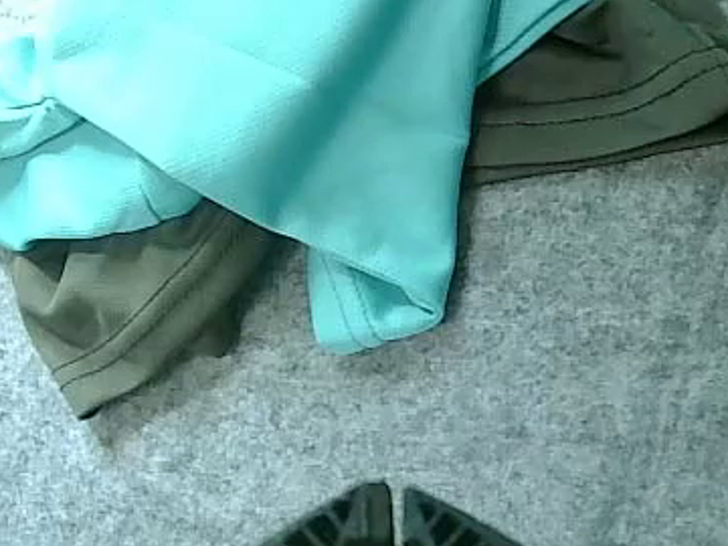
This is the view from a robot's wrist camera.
Question: I'm trying to tell which is farther from the camera, point (561, 19) or point (110, 411).
Answer: Point (110, 411).

Question: How far away from the viewer does point (43, 158) sit (millimeters)?
Answer: 291 millimeters.

Question: depth from camera for point (425, 294)
Give it in millimeters.
Answer: 260 millimeters.

Question: For this image, determine the depth of point (205, 544). Give it in millimeters.
Answer: 286 millimeters.

Question: For this image, determine the depth of point (456, 332). Give it in millimeters.
Answer: 267 millimeters.

